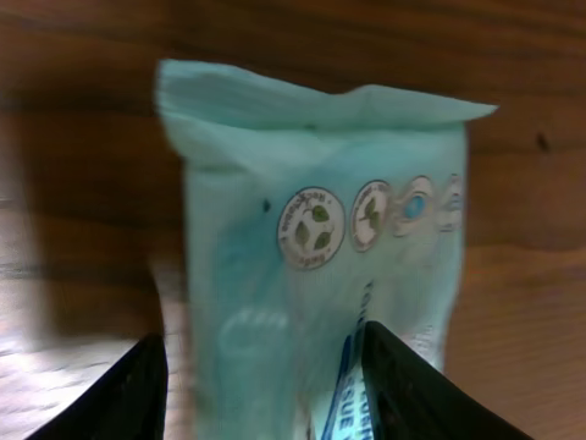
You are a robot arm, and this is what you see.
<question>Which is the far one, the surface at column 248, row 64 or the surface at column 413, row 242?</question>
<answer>The surface at column 413, row 242</answer>
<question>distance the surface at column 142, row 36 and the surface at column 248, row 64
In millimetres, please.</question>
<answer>24 millimeters</answer>
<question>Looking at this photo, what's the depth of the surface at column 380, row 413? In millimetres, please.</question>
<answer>84 millimeters</answer>
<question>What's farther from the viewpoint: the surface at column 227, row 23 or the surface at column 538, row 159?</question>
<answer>The surface at column 538, row 159</answer>
